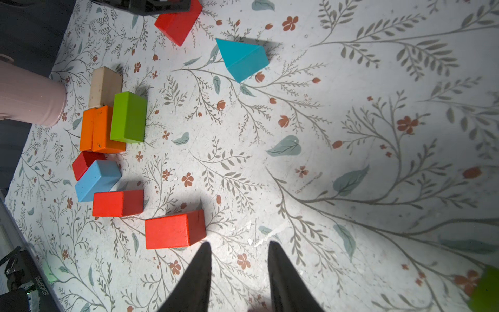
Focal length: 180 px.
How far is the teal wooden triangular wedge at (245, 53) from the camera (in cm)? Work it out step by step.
Physical size ≈ 4.0 cm
Edges: (224, 62), (262, 47)
Size in the image = sqrt((262 - 224)^2 + (62 - 47)^2) = 41 px
Distance from the camera = focal length * physical size / size in the image = 180 * 4.0 / 41 = 17.6 cm
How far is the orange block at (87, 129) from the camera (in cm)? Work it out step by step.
Physical size ≈ 5.9 cm
Edges: (85, 151), (89, 109)
Size in the image = sqrt((89 - 85)^2 + (151 - 109)^2) = 42 px
Distance from the camera = focal length * physical size / size in the image = 180 * 5.9 / 42 = 25.3 cm
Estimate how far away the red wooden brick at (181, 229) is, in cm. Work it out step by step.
Physical size ≈ 6.4 cm
Edges: (145, 237), (205, 225)
Size in the image = sqrt((205 - 145)^2 + (237 - 225)^2) = 61 px
Distance from the camera = focal length * physical size / size in the image = 180 * 6.4 / 61 = 18.9 cm
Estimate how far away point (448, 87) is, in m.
0.132
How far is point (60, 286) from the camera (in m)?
0.285
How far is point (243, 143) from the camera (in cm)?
19.1
